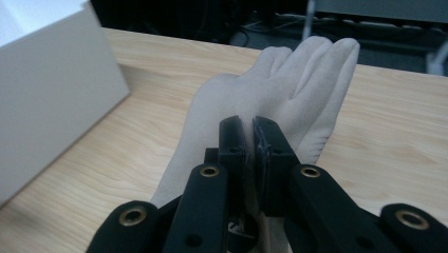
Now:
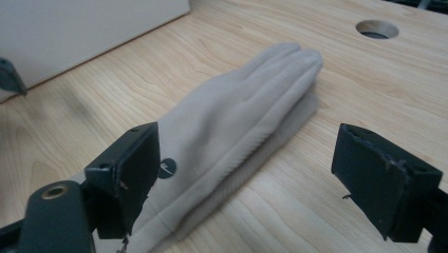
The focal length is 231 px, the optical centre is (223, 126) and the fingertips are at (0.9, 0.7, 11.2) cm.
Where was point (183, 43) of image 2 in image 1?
[135, 128]
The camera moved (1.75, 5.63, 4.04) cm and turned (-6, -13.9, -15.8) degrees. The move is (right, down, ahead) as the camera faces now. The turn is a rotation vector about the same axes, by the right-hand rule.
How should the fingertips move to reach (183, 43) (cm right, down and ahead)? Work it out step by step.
Match in image 1: (135, 128)
Lens distortion: small
Without the rotation = (135, 128) rotated by (6, 13.9, 15.8) degrees = (200, 89)
Disparity in y = 89 − 43 = 46 px
Pixels from centre = 89 − 126 = -37 px
Depth = (focal length × move down − pixels from centre × move ahead) / disparity = (231 × 5.63 − (-37) × 4.04) / 46 = (1300.53 − (-149.48)) / 46 = 1450.01 / 46 = 31.5 cm
Right of the camera = (x − centre x) × depth / focal length = (183 − 223) × 31.5 / 231 = -5.5 cm
Down from the camera = (y − centre y) × depth / focal length = (43 − 126) × 31.5 / 231 = -11.3 cm
Offset = (right, down, depth) − fingertips = (-5.5, -11.3, 31.5) − (0.9, 0.7, 11.2) = (-6.4, -12.0, 20.3) cm
Between the fingers? no
